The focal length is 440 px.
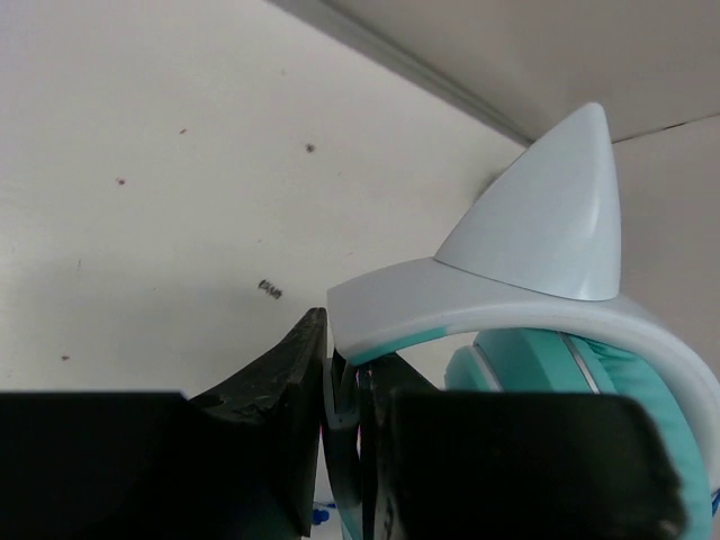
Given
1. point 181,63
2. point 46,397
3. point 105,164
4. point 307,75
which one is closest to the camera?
point 46,397

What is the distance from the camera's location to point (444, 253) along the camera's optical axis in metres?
0.119

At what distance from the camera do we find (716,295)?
24.40 inches

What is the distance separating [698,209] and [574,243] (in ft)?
2.377

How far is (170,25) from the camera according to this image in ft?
1.365

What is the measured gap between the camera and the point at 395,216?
0.581 metres

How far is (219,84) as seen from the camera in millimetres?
443

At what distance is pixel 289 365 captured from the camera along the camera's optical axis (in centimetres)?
9.1

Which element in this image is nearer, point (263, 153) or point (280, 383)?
point (280, 383)

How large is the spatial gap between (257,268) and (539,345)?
0.378 metres

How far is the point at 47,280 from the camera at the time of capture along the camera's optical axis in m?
0.349

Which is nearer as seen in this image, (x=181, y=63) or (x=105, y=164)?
(x=105, y=164)

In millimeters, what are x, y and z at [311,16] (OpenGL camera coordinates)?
(-58, 304, -517)

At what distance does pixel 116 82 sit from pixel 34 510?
1.455ft

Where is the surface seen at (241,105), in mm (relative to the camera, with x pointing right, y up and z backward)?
(-123, 175, -457)

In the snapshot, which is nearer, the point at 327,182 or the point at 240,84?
the point at 240,84

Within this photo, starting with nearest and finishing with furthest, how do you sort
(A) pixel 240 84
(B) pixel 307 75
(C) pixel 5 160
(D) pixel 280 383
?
(D) pixel 280 383
(C) pixel 5 160
(A) pixel 240 84
(B) pixel 307 75

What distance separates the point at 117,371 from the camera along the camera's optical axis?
14.84 inches

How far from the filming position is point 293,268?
0.485 meters

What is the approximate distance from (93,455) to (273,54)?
0.523 m

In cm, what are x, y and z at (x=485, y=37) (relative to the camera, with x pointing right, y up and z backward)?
(16.4, 31.0, -57.4)

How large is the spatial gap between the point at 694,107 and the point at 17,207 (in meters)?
0.849

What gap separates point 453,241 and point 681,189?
743 millimetres
